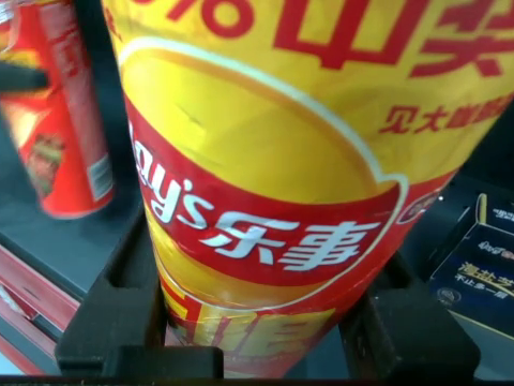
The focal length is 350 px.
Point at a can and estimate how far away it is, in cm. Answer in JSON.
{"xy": [23, 31], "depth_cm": 21.0}
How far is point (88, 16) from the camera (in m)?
0.532
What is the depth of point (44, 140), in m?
0.255
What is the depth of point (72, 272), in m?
0.333
